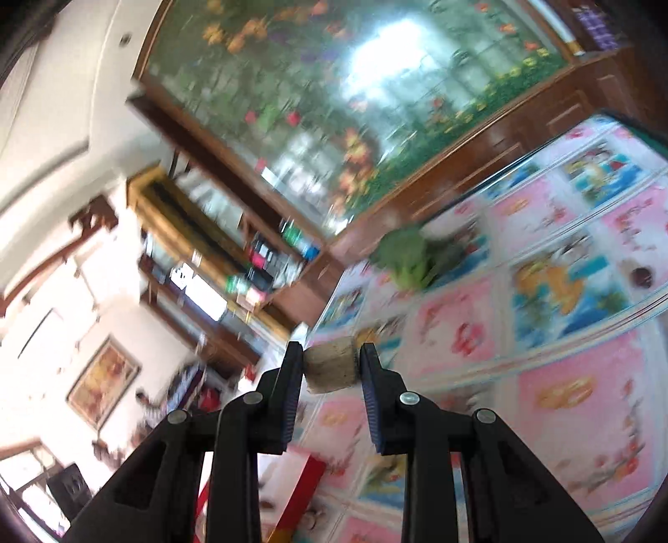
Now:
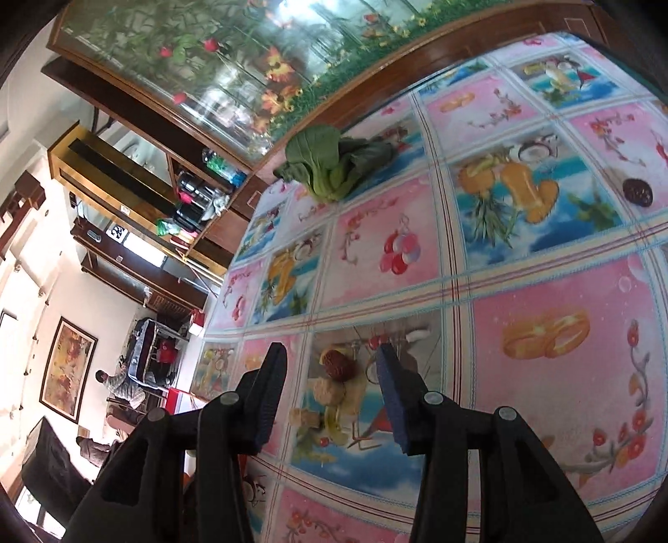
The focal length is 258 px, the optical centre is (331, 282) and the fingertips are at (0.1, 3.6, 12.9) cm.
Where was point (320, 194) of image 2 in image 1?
[404, 286]
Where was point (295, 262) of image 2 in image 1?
[379, 340]
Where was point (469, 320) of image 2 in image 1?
[514, 387]
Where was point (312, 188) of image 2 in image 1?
[397, 279]
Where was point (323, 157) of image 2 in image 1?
[409, 256]
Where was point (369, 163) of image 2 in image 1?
[445, 263]
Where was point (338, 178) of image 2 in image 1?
[420, 274]
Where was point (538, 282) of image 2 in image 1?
[563, 357]
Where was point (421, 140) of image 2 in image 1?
[486, 243]
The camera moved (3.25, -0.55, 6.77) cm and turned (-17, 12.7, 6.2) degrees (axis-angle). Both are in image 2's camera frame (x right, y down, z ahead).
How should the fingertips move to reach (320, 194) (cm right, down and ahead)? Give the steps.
Match in image 1: (404, 286)
Lens distortion: too large to triangulate
Estimated depth ≈ 30.3 cm
Right of the camera ≈ -1.3 cm
Down from the camera ≈ -10.7 cm
From the fingertips = (right, down, depth) − fingertips = (-1.3, -10.7, 30.3) − (0.1, 3.6, 12.9) = (-1.4, -14.3, 17.4) cm
Between the fingers? no
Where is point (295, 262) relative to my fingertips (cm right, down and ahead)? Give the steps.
Match in image 1: (379, 340)
Lens distortion: too large to triangulate
Estimated depth ≈ 32.1 cm
Right of the camera = (x − centre x) × depth / focal length = (295 − 331) × 32.1 / 258 = -4.5 cm
Down from the camera = (y − centre y) × depth / focal length = (262 − 282) × 32.1 / 258 = -2.5 cm
From the fingertips = (right, down, depth) − fingertips = (-4.5, -2.5, 32.1) − (0.1, 3.6, 12.9) = (-4.6, -6.1, 19.2) cm
Between the fingers? no
